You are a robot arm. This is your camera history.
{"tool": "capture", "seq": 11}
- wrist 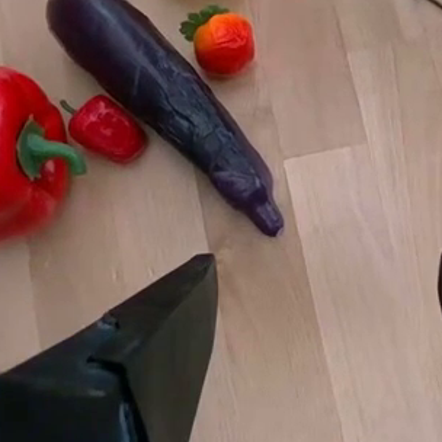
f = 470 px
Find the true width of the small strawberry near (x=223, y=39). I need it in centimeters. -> 3.2
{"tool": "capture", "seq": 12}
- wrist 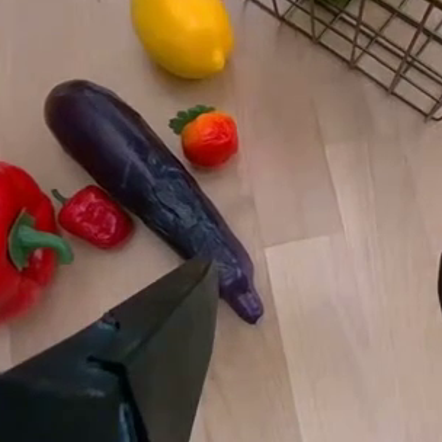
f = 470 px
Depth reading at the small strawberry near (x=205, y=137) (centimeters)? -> 26.0
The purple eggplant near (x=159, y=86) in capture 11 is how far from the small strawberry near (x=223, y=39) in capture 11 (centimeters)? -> 4.2
